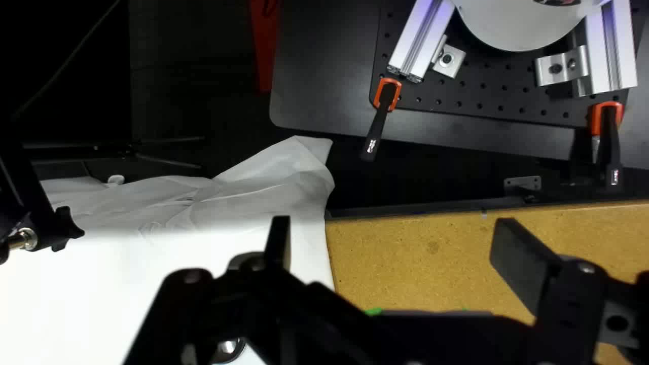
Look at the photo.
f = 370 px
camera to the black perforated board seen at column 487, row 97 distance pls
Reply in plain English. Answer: The camera sees the black perforated board seen at column 487, row 97 at a depth of 48.5 cm.
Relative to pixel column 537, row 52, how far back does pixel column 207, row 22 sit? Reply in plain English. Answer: How much farther pixel column 207, row 22 is than pixel column 537, row 52 from the camera: 95.5 cm.
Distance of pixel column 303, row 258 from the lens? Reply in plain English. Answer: The range from the camera to pixel column 303, row 258 is 63.0 cm.
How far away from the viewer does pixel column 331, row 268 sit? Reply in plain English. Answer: The camera sees pixel column 331, row 268 at a depth of 63.0 cm.
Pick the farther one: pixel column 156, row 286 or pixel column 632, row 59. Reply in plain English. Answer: Of pixel column 156, row 286 and pixel column 632, row 59, the one with the larger depth is pixel column 156, row 286.
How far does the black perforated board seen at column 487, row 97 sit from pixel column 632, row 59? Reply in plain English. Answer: From pixel column 632, row 59 to the black perforated board seen at column 487, row 97 it is 15.5 cm.
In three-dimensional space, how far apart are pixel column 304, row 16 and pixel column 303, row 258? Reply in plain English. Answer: The actual distance between pixel column 304, row 16 and pixel column 303, row 258 is close to 37.8 cm.
